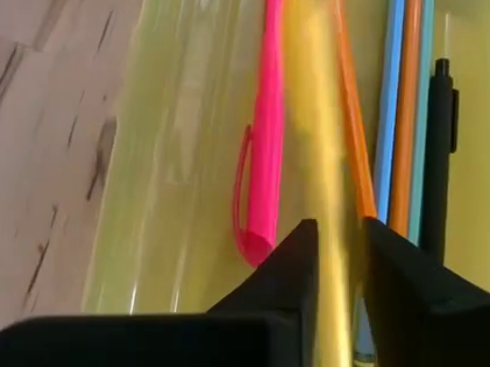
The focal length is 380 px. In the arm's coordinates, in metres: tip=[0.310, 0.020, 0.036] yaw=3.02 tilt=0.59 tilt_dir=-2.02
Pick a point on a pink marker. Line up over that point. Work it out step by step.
Pink marker: at (263, 134)
Spot straight below the gripper: (303, 234)
Gap right in the picture: about -0.019 m
Gap up in the picture: about 0.034 m
Picture right, in the arm's axes = (cos(yaw), sin(yaw)) = (cos(3.02), sin(3.02)) = (-0.993, 0.121)
Picture up, in the arm's axes = (-sin(yaw), cos(yaw)) = (-0.121, -0.993)
Move = gap right * picture right + gap up * picture up = -0.019 * (-0.993, 0.121) + 0.034 * (-0.121, -0.993) = (0.015, -0.036) m
Goal = tip + move = (0.310, 0.020) + (0.015, -0.036) = (0.325, -0.016) m
Length of the move = sqrt(0.015^2 + (-0.036)^2) = 0.039 m
Already lined up (within 0.02 m)? 0.039 >= 0.02, so no
